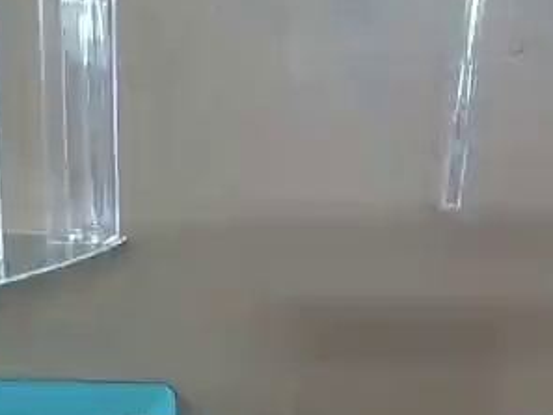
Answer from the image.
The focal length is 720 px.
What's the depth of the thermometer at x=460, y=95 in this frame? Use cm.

I'd estimate 54 cm.

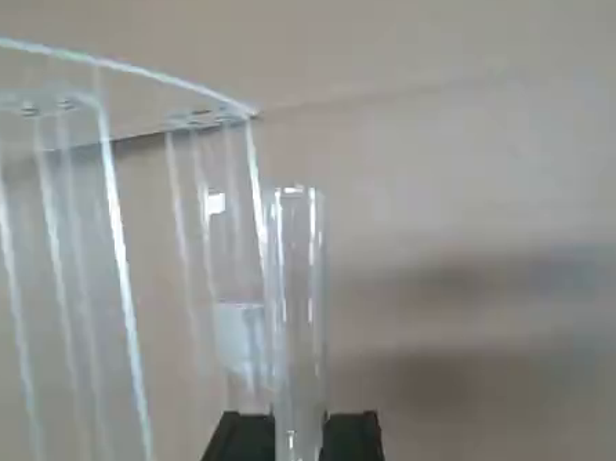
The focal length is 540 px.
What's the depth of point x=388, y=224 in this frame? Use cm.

I'd estimate 33 cm.

